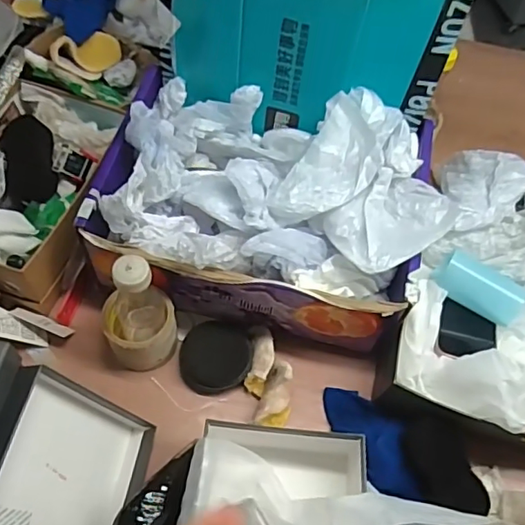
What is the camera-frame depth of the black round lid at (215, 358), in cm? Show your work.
Opposite edges: (214, 320), (214, 395)
True span across the line of sight ≈ 9.8 cm
Span in pixels = 395 - 320 = 75 px
Focal length ≈ 540 px
Distance from the camera = focal length * true span / span in pixels = 540 * 9.8 / 75 = 70.6 cm
